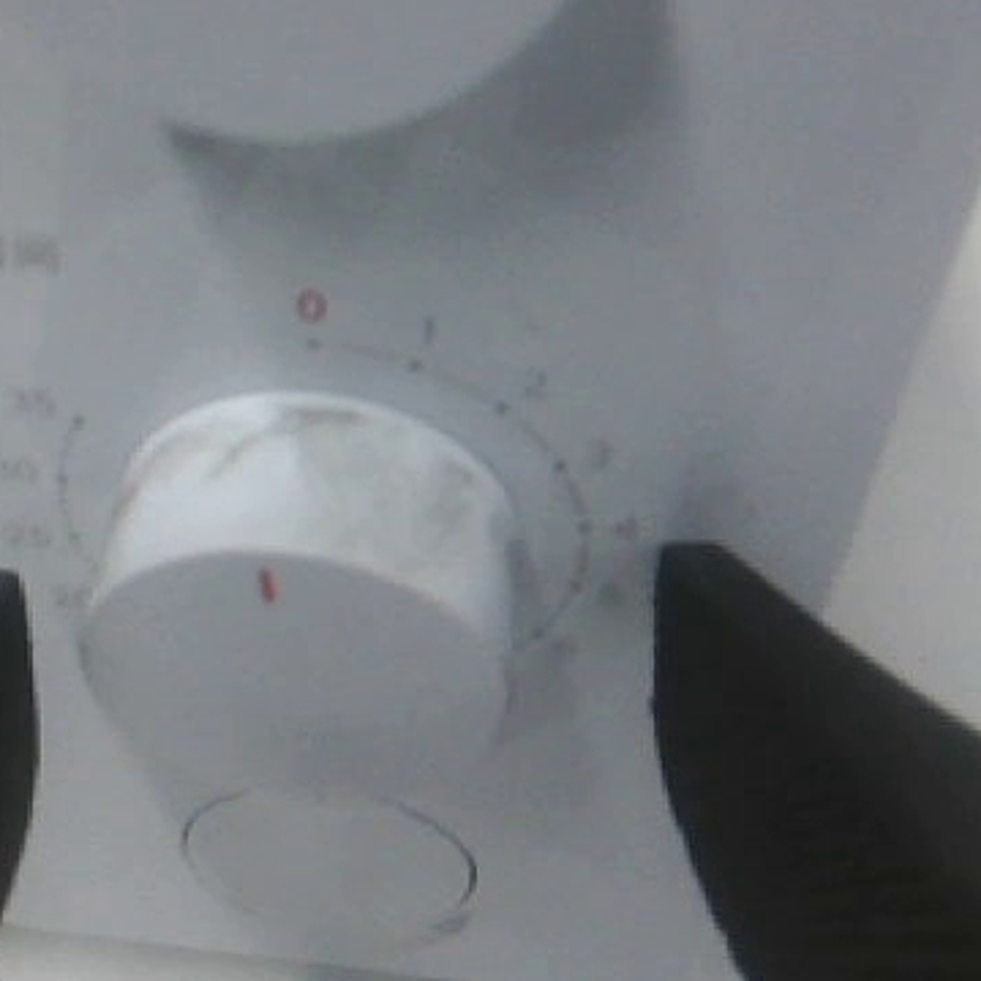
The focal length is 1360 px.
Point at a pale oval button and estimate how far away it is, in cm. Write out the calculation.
Location: (331, 862)
Edge pixels: (186, 859), (473, 892)
Apparent size = √((473 − 186)² + (892 − 859)²) = 289 px
Real size ≈ 3.4 cm
Depth = focal length × real size ÷ apparent size = 1360 × 3.4 ÷ 289 = 16.0 cm
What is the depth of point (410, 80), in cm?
7.3
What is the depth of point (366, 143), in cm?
9.5
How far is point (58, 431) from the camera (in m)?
0.12
